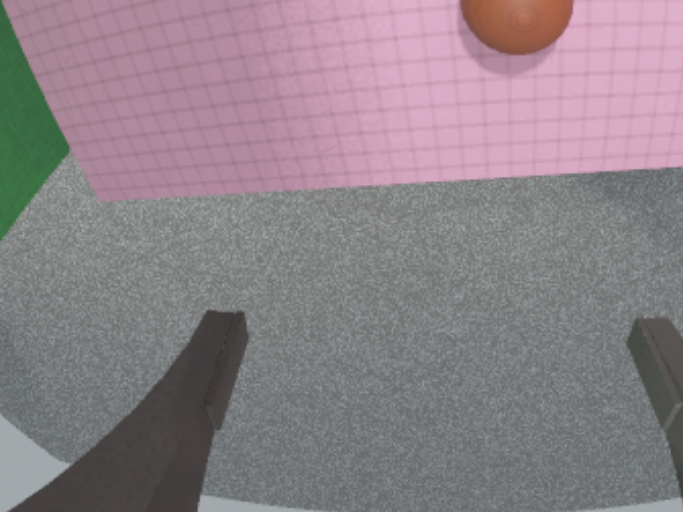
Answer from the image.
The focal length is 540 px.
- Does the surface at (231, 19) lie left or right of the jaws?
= left
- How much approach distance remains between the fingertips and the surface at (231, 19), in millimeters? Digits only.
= 277
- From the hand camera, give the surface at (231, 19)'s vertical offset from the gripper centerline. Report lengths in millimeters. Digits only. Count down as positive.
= -6
